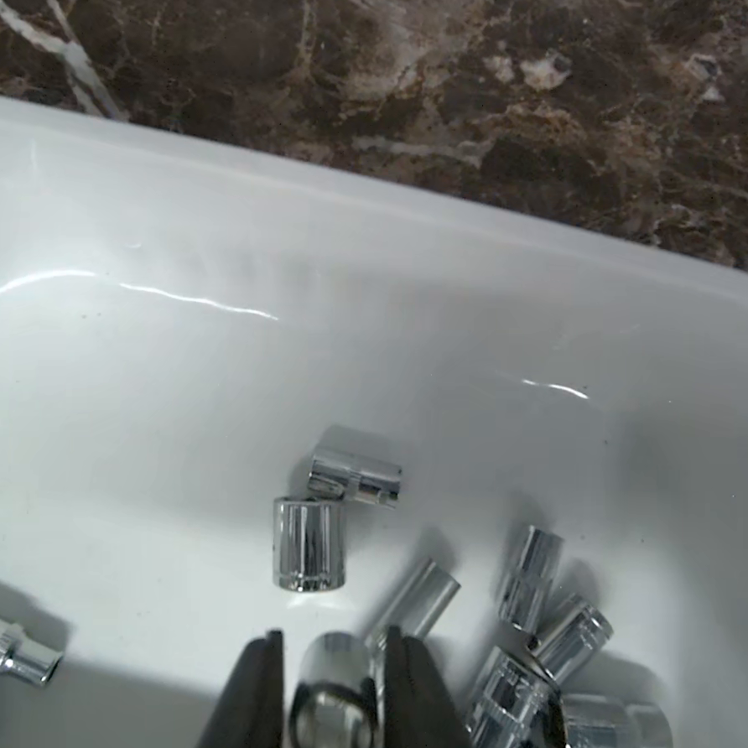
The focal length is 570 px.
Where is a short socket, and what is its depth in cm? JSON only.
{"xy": [309, 523], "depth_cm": 15.6}
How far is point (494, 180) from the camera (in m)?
0.18
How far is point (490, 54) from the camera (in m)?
0.19
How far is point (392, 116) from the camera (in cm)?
18.4
